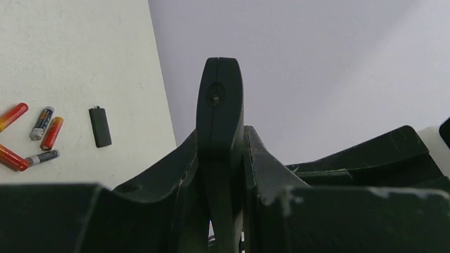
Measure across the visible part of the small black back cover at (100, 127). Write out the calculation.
Real size ≈ 5.6 cm
Endpoints: (96, 107), (104, 146)
Size in the image = √((104 − 96)² + (146 − 107)²) = 40 px
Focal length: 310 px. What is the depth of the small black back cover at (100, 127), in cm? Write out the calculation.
Depth = focal length × real size / size in the image = 310 × 5.6 / 40 = 43.4 cm
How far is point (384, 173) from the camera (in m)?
0.198
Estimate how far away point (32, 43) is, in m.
0.344
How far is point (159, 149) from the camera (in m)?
0.687
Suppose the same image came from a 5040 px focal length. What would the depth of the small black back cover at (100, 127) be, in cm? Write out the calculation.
Depth = focal length × real size / size in the image = 5040 × 5.6 / 40 = 705.6 cm
